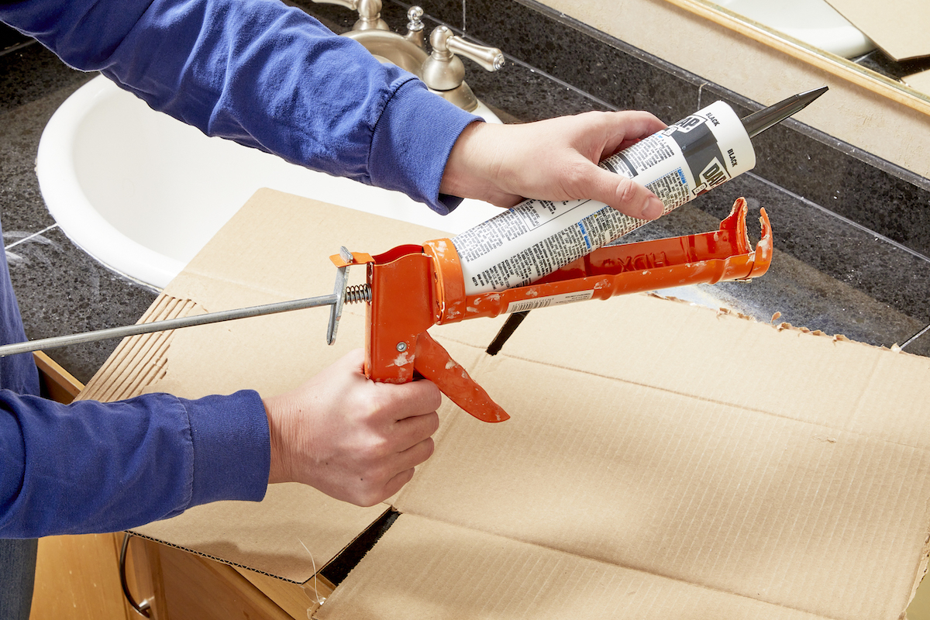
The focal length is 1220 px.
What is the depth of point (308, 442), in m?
0.862
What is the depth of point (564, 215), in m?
0.829
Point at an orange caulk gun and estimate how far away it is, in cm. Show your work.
Pixel: (591, 276)
Opposite edges: (368, 332), (770, 239)
Size in pixels = sqrt((770 - 368)**2 + (332 - 239)**2) = 413 px
Real size ~ 28.5 cm
Distance from the camera = focal length * real size / size in pixels = 1220 * 28.5 / 413 = 84.2 cm
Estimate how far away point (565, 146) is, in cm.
86.5
